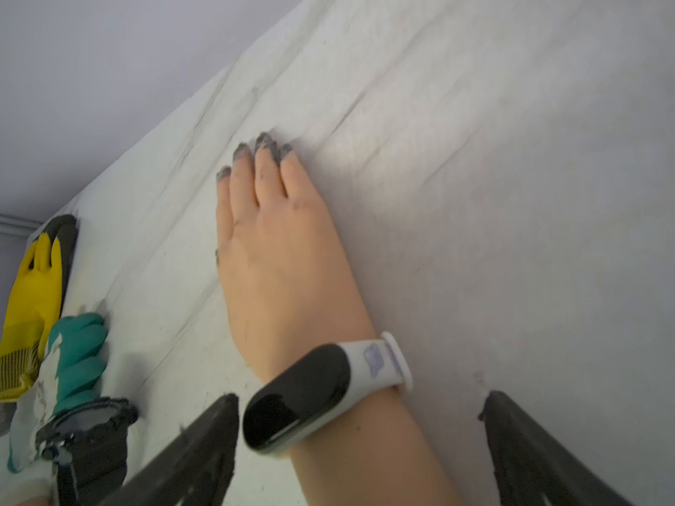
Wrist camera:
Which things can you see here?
A mannequin-like hand wearing a fitness band, a black watch, yellow and teal gloves, and dark gripper fingers over a marbled surface.
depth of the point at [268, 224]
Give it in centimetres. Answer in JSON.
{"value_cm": 15}
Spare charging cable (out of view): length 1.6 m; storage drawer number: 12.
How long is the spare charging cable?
1.6 m
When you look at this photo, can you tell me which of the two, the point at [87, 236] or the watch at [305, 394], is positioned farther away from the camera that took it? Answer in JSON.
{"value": "point at [87, 236]"}
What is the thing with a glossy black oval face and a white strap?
A fitness band
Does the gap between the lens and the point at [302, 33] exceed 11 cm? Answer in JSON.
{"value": true}
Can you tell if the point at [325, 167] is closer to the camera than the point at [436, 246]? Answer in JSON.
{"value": false}
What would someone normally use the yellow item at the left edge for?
Protecting a hand
